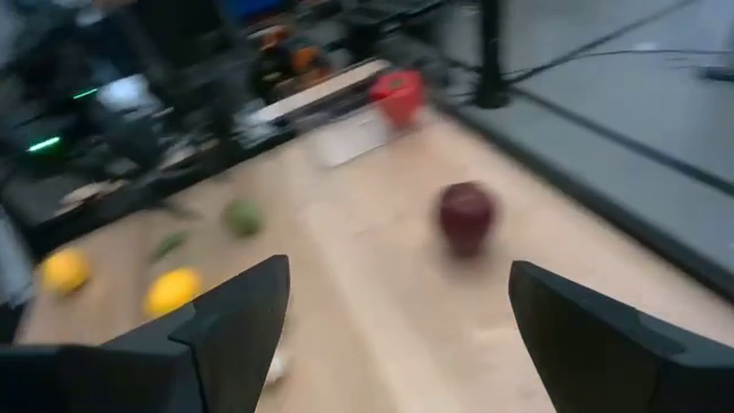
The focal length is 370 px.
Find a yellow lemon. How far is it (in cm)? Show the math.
Location: (64, 267)
Edge pixels: (56, 252), (74, 289)
Size in pixels = sqrt((74 - 56)**2 + (289 - 252)**2) = 41 px
Real size ~ 6.2 cm
Depth = focal length * real size / size in pixels = 370 * 6.2 / 41 = 56.0 cm
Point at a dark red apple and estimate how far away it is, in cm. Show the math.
Location: (467, 207)
Edge pixels: (467, 182), (467, 255)
Size in pixels = 255 - 182 = 73 px
Real size ~ 8.1 cm
Depth = focal length * real size / size in pixels = 370 * 8.1 / 73 = 41.1 cm
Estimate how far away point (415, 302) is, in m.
0.407
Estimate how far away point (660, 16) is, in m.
2.467
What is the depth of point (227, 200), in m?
0.630
